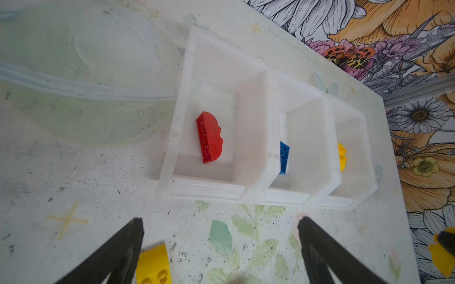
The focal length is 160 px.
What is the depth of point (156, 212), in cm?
19.5
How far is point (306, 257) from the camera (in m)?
0.088
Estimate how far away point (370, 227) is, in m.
0.380
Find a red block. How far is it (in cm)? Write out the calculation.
Position in the image: (209, 130)
Opposite edges: (206, 111), (214, 160)
Apparent size = sqrt((214 - 206)**2 + (160 - 111)**2) = 50 px
Real size ~ 6.2 cm
Depth = focal length * real size / apparent size = 160 * 6.2 / 50 = 19.8 cm
